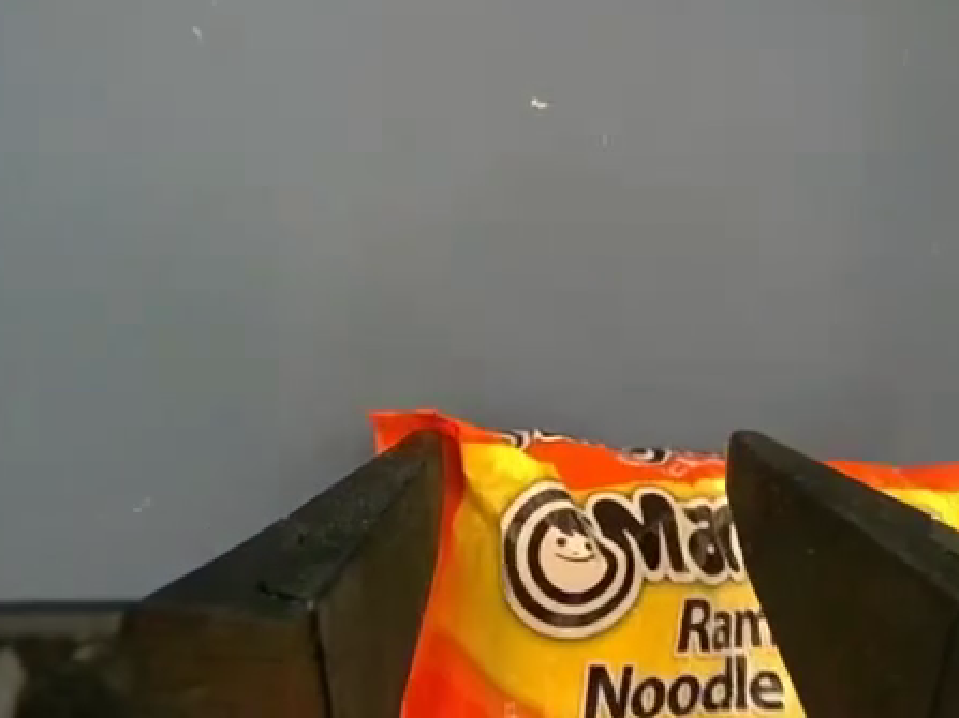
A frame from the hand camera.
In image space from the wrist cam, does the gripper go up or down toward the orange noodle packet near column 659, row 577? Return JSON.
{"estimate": "down"}

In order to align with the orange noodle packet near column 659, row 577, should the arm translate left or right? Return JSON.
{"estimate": "right"}

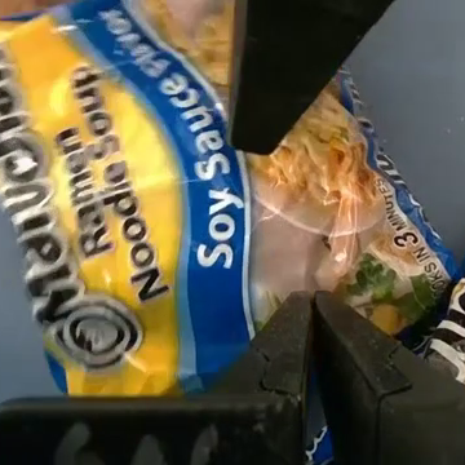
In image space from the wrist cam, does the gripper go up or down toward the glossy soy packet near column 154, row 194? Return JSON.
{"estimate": "up"}

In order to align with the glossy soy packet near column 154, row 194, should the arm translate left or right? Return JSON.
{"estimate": "left"}

